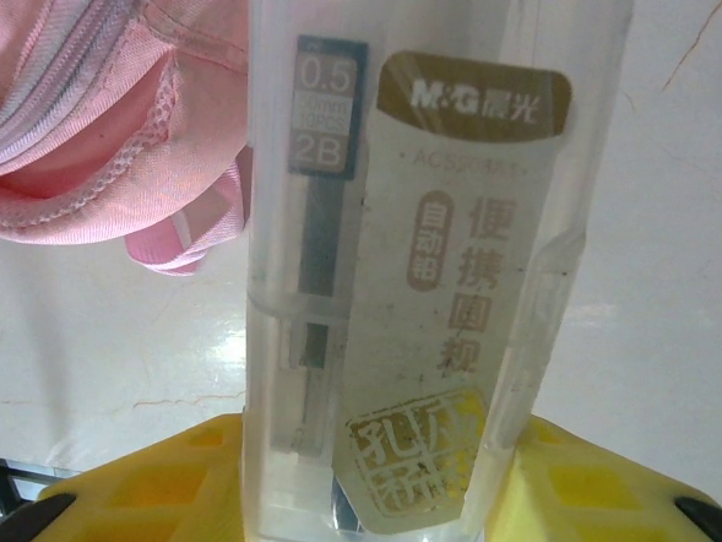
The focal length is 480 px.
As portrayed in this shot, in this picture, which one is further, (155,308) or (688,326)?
(155,308)

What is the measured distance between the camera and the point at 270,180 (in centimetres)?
6.8

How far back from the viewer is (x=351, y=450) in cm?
7.6

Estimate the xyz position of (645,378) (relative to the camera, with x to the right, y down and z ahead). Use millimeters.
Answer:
(110, 42, 184)

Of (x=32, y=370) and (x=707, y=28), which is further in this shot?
(x=32, y=370)

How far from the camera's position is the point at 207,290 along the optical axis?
0.245 metres

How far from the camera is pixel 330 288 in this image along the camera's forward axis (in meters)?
0.070

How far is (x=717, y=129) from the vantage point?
0.151 metres

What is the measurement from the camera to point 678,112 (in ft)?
0.501

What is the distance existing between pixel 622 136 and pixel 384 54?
134 mm

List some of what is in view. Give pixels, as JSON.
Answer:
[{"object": "clear plastic case", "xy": [429, 282]}]

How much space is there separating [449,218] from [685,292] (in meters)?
0.148

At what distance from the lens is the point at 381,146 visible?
0.208ft

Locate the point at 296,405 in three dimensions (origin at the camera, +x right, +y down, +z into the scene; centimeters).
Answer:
(-1.0, 2.1, 7.6)

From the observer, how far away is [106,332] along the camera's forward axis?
0.284 metres

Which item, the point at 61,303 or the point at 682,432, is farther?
the point at 61,303
